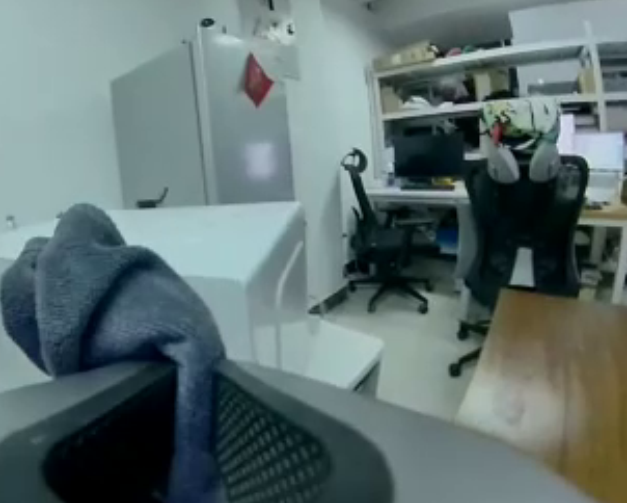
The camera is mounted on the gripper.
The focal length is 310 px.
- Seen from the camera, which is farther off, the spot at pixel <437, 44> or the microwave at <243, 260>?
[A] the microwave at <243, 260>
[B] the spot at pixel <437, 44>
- [B] the spot at pixel <437, 44>
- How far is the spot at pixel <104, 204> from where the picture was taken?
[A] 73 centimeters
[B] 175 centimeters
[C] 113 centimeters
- [C] 113 centimeters
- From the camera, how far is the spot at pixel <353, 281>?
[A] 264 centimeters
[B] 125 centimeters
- [A] 264 centimeters
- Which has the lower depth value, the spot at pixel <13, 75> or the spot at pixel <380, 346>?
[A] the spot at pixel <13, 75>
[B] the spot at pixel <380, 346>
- [B] the spot at pixel <380, 346>
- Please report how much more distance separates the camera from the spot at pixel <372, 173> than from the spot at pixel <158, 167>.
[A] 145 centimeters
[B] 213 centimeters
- [B] 213 centimeters
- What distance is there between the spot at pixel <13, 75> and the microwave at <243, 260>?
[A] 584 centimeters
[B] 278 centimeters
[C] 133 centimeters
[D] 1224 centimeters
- [C] 133 centimeters
